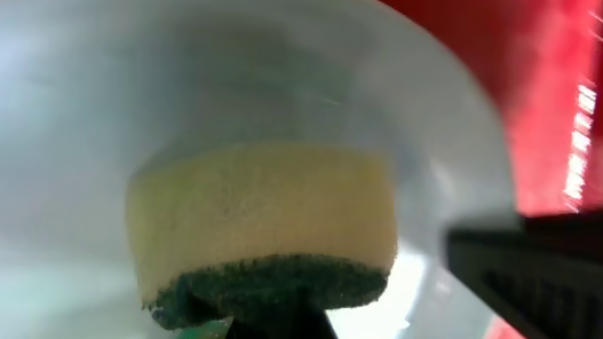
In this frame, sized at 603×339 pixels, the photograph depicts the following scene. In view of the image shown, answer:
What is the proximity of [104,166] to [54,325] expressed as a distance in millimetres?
45

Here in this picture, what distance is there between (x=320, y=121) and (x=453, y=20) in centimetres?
4.4

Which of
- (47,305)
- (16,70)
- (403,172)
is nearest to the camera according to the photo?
(16,70)

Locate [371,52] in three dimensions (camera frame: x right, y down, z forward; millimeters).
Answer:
(18, -30, 95)

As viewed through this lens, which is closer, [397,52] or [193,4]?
[193,4]

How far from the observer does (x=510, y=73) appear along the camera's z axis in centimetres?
11.6

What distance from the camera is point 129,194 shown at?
0.086 metres

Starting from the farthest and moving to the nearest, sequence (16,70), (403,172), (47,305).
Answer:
1. (403,172)
2. (47,305)
3. (16,70)

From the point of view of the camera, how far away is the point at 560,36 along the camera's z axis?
11.7 cm

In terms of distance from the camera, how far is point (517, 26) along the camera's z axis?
0.109 m

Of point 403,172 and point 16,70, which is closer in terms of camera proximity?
point 16,70

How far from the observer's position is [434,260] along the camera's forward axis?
135 millimetres

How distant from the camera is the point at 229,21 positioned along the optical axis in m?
0.079

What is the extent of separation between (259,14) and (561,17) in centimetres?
9.5

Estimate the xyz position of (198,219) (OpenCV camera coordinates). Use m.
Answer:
(-0.021, 0.010, 0.076)

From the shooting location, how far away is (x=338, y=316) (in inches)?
5.14

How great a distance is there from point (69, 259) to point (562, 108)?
159 mm

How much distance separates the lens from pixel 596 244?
0.084 meters

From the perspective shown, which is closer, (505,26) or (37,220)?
(37,220)

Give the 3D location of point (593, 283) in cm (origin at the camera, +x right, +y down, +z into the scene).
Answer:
(6.2, 2.4, 8.1)

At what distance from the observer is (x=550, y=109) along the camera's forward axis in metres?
0.129

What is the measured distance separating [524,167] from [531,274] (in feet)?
0.175

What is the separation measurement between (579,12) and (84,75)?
0.139 m
